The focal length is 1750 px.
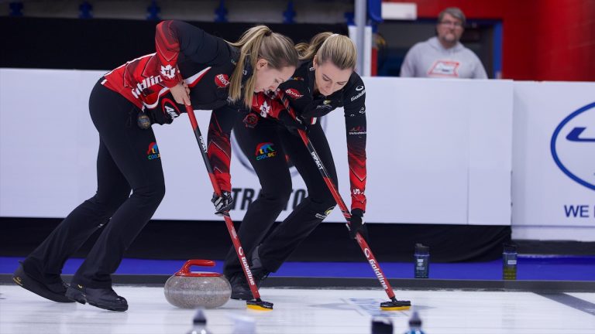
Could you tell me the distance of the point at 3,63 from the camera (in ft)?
44.8

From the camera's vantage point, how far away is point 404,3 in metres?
20.9

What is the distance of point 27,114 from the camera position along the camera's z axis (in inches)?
417

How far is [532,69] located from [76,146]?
1166cm

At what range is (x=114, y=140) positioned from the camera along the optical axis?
704 centimetres

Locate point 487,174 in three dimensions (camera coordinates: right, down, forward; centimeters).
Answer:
(120, 5, 1101)

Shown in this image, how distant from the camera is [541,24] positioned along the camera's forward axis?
2066 centimetres

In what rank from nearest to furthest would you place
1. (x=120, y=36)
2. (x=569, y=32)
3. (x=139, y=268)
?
1. (x=139, y=268)
2. (x=120, y=36)
3. (x=569, y=32)

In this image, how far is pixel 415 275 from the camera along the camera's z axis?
9.41m

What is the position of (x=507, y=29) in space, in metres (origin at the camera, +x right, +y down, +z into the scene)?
(2.60, -1.70, 21.69)

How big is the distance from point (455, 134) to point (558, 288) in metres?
1.97

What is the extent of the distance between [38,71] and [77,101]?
30 centimetres

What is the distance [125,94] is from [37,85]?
3.61 meters

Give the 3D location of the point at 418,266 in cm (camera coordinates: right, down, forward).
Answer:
(65, 53, 936)

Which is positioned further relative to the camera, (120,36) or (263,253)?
(120,36)

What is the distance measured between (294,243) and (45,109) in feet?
9.10

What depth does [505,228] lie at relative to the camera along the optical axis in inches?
437

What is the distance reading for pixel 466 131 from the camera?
36.1ft

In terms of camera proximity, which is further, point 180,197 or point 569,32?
point 569,32

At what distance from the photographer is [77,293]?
7.12 m

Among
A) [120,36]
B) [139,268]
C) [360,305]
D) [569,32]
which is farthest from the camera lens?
[569,32]

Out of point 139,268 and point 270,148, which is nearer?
point 270,148

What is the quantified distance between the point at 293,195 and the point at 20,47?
3722mm
